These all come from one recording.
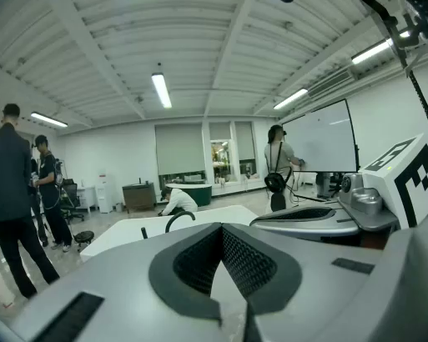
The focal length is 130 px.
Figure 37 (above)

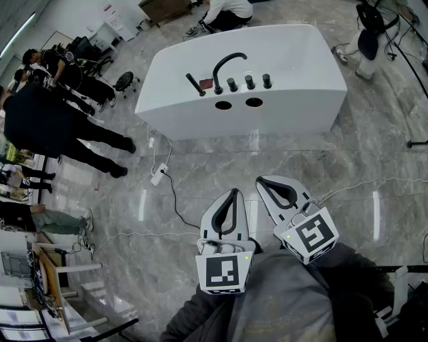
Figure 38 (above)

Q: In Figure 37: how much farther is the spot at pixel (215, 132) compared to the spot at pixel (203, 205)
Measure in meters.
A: 0.71 metres
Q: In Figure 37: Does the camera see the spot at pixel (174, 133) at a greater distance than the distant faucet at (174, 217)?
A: yes
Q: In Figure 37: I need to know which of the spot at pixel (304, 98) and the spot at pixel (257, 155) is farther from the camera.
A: the spot at pixel (257, 155)
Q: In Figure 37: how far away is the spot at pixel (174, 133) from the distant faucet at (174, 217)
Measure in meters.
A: 3.62 metres
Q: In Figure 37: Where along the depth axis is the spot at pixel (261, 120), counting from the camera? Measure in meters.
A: 4.19 metres
